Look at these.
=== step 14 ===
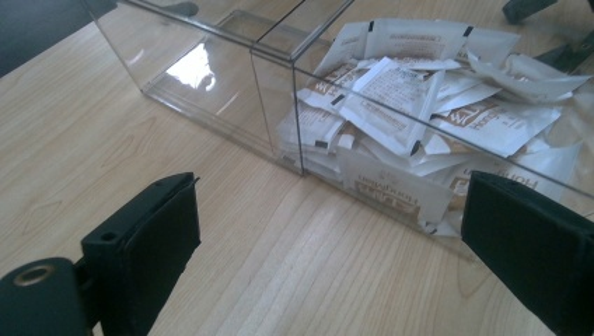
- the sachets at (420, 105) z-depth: 6.4 inches
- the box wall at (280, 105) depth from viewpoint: 6.9 inches
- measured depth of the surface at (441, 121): 7.2 inches
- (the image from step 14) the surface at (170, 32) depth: 7.1 inches
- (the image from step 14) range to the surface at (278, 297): 7.4 inches
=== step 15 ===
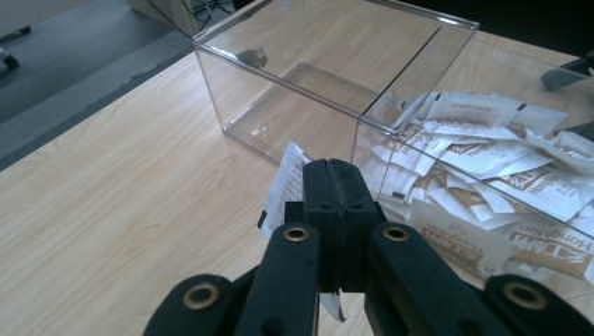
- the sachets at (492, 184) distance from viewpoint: 8.6 inches
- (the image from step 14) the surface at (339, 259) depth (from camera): 7.8 inches
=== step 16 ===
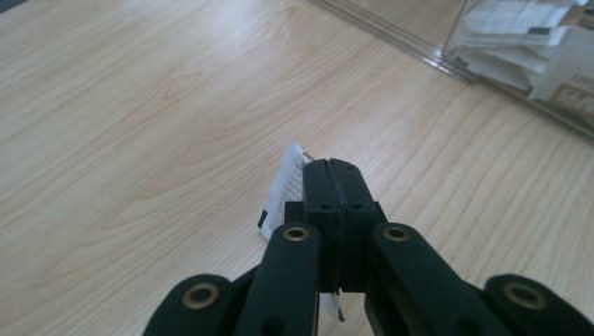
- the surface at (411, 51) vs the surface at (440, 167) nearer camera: the surface at (440, 167)
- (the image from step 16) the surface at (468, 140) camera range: 7.2 inches
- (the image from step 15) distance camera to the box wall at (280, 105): 9.2 inches
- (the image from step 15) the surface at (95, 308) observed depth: 9.0 inches
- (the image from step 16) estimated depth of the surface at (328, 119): 7.7 inches
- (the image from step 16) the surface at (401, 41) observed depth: 8.7 inches
